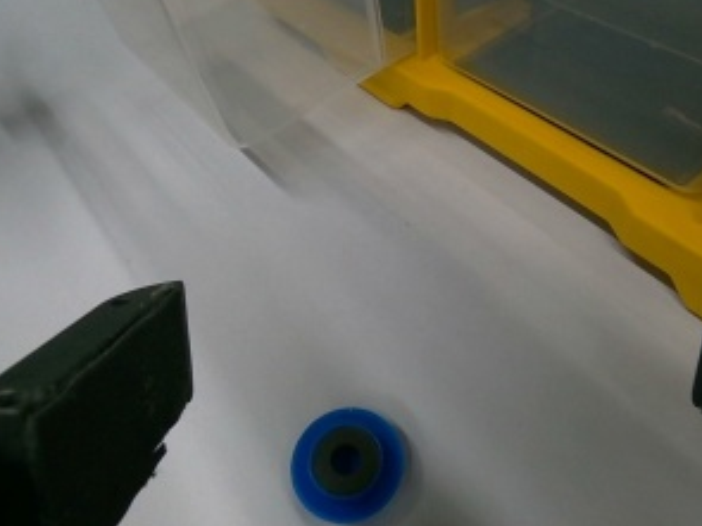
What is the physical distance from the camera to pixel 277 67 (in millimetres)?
179

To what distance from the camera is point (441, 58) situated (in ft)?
0.678

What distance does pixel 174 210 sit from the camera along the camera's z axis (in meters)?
0.213

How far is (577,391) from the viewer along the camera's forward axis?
0.467 ft

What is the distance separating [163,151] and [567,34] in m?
0.174

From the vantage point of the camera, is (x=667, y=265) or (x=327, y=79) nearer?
(x=667, y=265)

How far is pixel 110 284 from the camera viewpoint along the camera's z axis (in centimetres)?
19.4

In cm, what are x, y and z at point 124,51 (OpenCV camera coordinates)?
(-12.8, -12.1, 30.4)

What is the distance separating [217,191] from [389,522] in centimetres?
14.3

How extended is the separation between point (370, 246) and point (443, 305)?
0.119 ft

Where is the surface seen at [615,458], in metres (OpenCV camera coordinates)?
(0.069, 0.051, 0.130)

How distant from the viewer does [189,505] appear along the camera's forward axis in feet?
0.464

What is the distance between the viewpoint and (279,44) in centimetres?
17.4

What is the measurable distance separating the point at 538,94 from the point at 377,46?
65 mm

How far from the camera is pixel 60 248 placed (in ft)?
0.691

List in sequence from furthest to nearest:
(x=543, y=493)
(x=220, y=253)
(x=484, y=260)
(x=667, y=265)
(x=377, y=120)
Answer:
(x=377, y=120)
(x=220, y=253)
(x=484, y=260)
(x=667, y=265)
(x=543, y=493)

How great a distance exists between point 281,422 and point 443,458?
0.047 m

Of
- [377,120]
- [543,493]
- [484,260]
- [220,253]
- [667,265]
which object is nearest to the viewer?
[543,493]

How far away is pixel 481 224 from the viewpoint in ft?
0.604

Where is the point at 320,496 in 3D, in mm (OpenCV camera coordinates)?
(-7, 59, 131)

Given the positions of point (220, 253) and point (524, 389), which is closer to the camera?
point (524, 389)

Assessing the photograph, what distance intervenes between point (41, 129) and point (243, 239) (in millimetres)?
143

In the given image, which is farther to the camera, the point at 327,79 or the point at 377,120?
the point at 377,120
